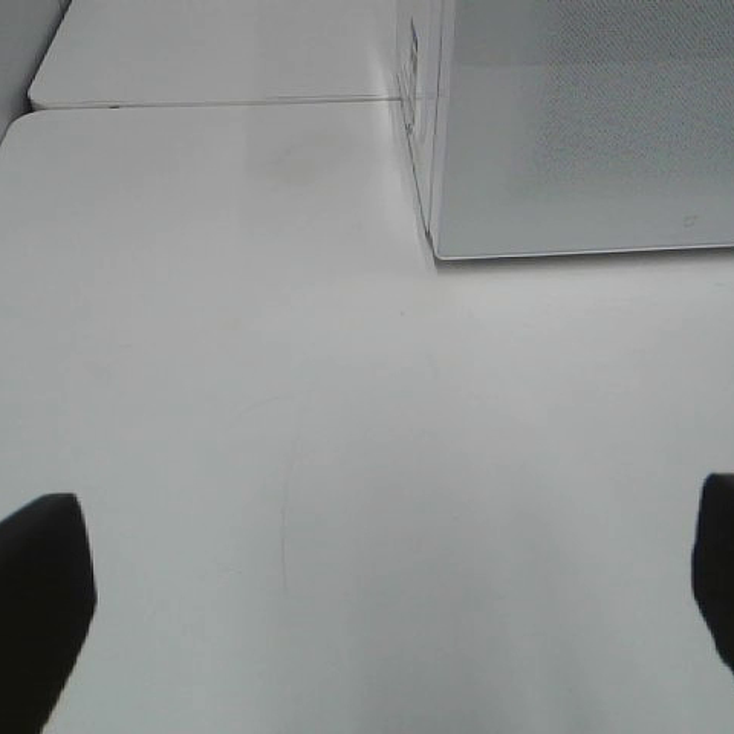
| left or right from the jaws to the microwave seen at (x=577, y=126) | Right |
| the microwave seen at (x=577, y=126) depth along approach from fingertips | 15in |
